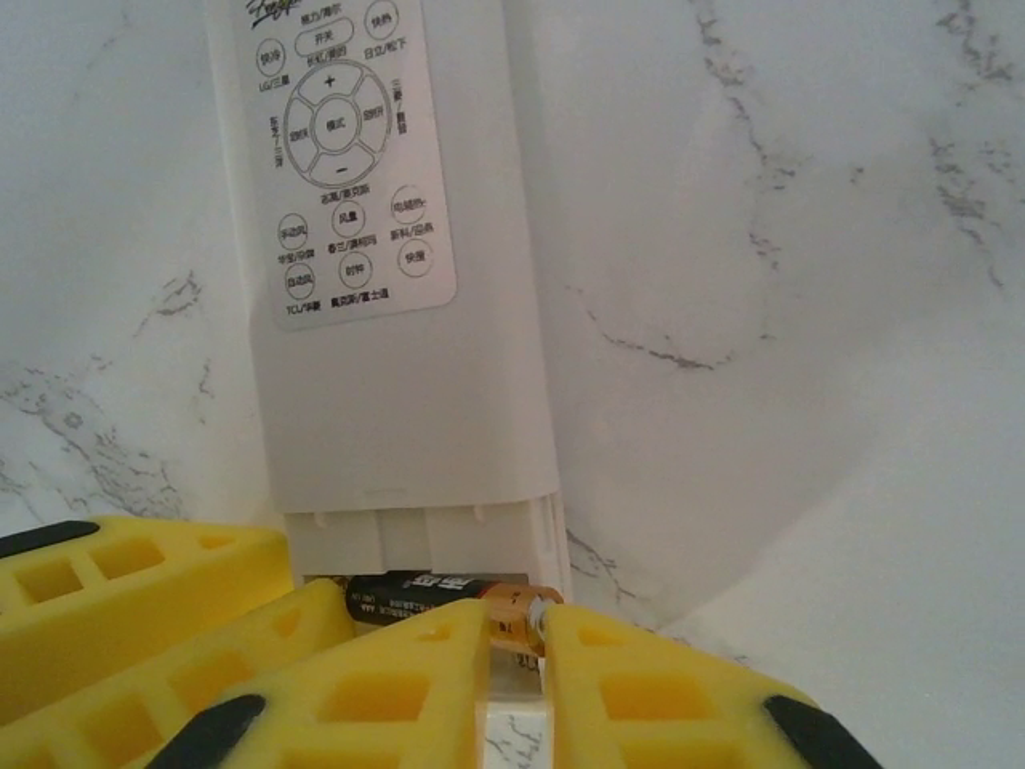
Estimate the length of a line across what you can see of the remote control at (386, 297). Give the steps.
True size ≈ 5.1 cm
Opposite edges: (252, 313), (534, 280)
Size in pixels = √((534 − 252)² + (313 − 280)²) = 284 px
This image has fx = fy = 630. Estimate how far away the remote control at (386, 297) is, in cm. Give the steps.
Distance from the camera = focal length × true size ÷ size in pixels = 630 × 5.1 ÷ 284 = 11.3 cm
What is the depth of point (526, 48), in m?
0.112
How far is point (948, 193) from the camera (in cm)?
9.3
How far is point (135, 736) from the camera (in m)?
0.084
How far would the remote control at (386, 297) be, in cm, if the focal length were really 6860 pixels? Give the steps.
Distance from the camera = focal length × true size ÷ size in pixels = 6860 × 5.1 ÷ 284 = 123.2 cm
